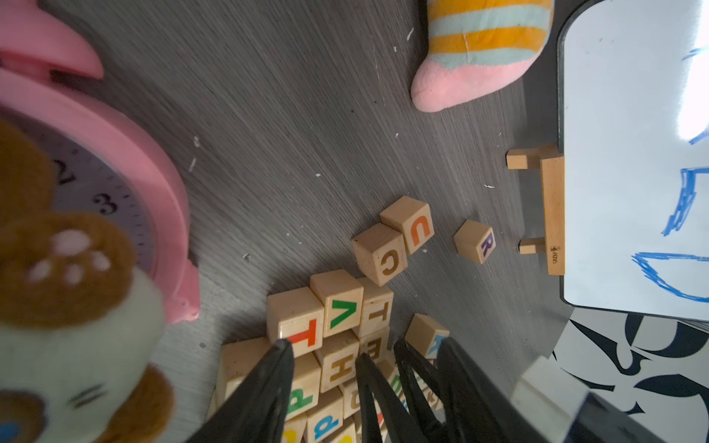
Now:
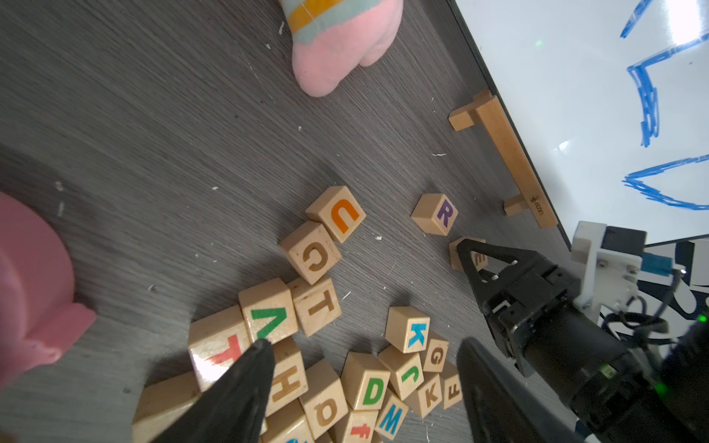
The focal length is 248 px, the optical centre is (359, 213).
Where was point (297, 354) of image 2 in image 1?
[356, 344]
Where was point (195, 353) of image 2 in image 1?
[282, 329]
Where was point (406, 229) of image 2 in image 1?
[446, 248]
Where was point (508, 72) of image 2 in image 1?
[579, 136]
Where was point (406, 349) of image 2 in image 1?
[426, 355]
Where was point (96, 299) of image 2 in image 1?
[200, 257]
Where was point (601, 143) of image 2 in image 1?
[629, 221]
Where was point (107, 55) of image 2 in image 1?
[267, 20]
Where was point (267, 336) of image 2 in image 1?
[336, 325]
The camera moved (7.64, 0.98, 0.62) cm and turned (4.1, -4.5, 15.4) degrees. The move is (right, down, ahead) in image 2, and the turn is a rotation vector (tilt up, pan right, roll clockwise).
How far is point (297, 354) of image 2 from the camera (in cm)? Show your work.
Same point in image 1: (356, 344)
Lens distortion: small, but non-square pixels can throw off triangulation
Depth by eye ≈ 16.5 cm
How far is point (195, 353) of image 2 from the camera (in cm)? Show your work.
Same point in image 1: (282, 329)
Lens distortion: small, but non-square pixels can throw off triangulation
Depth by eye ≈ 13.5 cm
